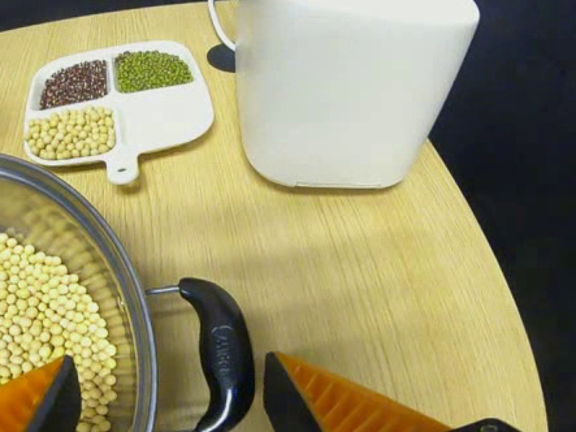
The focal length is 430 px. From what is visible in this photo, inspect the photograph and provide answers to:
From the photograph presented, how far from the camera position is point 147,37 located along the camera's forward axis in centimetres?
40.8

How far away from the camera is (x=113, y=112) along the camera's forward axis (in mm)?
298

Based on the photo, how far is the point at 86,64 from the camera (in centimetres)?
34.5

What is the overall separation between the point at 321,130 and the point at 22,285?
0.650 ft

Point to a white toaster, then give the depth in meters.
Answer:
(351,51), 0.200 meters

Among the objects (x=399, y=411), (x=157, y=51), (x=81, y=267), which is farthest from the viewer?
(x=157, y=51)

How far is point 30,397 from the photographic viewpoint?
98 mm

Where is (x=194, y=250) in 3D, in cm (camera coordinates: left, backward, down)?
(5.4, -24.8, 2.3)

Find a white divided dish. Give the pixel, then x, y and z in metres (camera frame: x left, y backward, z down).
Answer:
[117, 109], at (0.127, -0.303, -0.095)

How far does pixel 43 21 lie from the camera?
458 mm

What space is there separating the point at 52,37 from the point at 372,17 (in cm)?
40.3

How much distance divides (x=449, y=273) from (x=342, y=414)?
0.178 meters

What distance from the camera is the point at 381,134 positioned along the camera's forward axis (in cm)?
25.0

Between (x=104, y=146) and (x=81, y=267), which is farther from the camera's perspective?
(x=104, y=146)

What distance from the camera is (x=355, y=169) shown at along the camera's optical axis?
0.270m

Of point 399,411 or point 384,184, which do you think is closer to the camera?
point 399,411

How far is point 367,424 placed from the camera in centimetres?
10.1

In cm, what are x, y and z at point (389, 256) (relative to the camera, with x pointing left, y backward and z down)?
(-6.5, -26.3, 2.8)
